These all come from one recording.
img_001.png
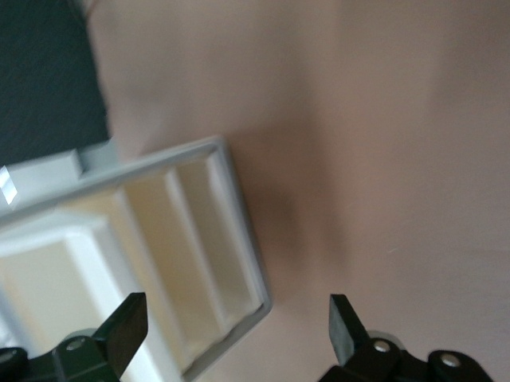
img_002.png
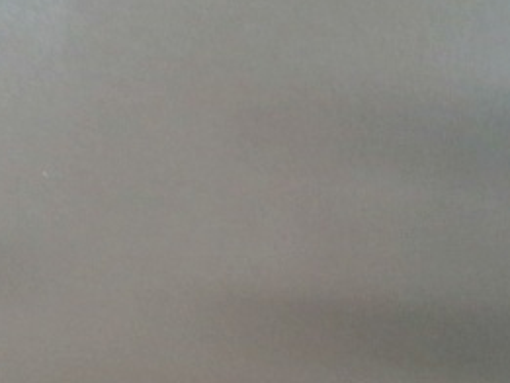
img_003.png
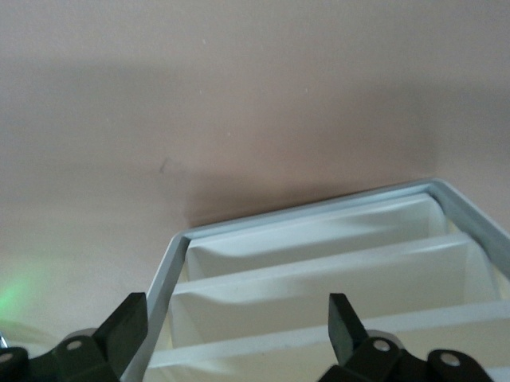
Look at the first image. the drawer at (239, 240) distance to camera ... 45 cm.
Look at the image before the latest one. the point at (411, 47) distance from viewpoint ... 35 cm.
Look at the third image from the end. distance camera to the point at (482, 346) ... 26 cm.
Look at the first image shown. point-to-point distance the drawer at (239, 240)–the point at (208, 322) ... 12 cm.
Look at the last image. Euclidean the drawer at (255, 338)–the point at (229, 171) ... 16 cm.
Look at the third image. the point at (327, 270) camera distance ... 25 cm.
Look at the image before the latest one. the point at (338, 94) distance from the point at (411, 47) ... 4 cm.
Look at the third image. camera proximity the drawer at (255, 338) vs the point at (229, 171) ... The drawer at (255, 338).
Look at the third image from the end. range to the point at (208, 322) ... 43 cm.
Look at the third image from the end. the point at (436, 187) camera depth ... 24 cm.
